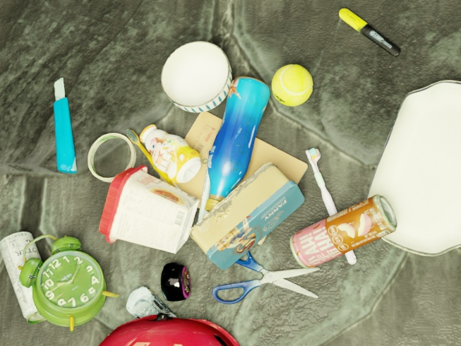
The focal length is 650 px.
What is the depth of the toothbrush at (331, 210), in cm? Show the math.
Opposite edges: (310, 148), (351, 264)
True span parallel to the image plane: about 18.7 cm
Span in pixels = sqrt((351 - 310)^2 + (264 - 148)^2) = 123 px
Depth = focal length * true span / span in pixels = 650 * 18.7 / 123 = 98.8 cm
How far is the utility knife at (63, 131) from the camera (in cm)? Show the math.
Opposite edges: (57, 79), (68, 173)
True span parallel to the image plane: about 16.8 cm
Span in pixels = sqrt((68 - 57)^2 + (173 - 79)^2) = 95 px
Depth = focal length * true span / span in pixels = 650 * 16.8 / 95 = 114.9 cm
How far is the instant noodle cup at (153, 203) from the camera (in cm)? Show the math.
Opposite edges: (106, 198), (193, 222)
True span parallel to the image plane: about 14.0 cm
Span in pixels = sqrt((193 - 106)^2 + (222 - 198)^2) = 90 px
Depth = focal length * true span / span in pixels = 650 * 14.0 / 90 = 101.1 cm
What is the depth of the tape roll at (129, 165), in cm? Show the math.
Opposite edges: (109, 132), (109, 183)
True span parallel to the image plane: about 8.6 cm
Span in pixels = 183 - 132 = 51 px
Depth = focal length * true span / span in pixels = 650 * 8.6 / 51 = 109.6 cm
